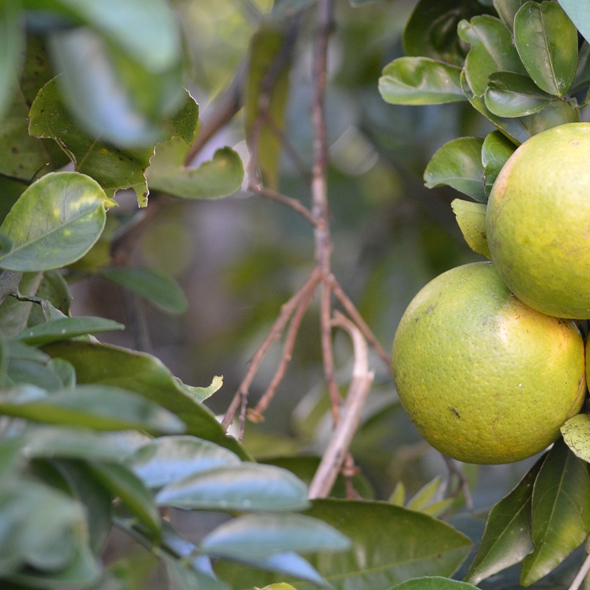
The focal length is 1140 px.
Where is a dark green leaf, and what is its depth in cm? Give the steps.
Location: (144, 383)
Opposite edges: (50, 344), (247, 456)
Size in the image = √((247 − 50)² + (456 − 344)²) = 227 px
Actual size ≈ 8.0 cm
Distance = focal length × actual size ÷ size in the image = 1140 × 8.0 ÷ 227 = 40.2 cm
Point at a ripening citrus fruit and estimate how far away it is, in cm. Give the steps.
Location: (485, 368)
Opposite edges: (416, 295), (553, 441)
Size in the image = √((553 − 416)² + (441 − 295)²) = 200 px
Actual size ≈ 7.9 cm
Distance = focal length × actual size ÷ size in the image = 1140 × 7.9 ÷ 200 = 45.0 cm
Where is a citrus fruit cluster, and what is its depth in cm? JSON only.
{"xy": [545, 301], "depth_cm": 43.3}
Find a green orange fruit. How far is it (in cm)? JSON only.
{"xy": [580, 220], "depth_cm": 41.2}
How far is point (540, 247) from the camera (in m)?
0.42
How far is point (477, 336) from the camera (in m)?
0.44
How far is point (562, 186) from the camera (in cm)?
41.3
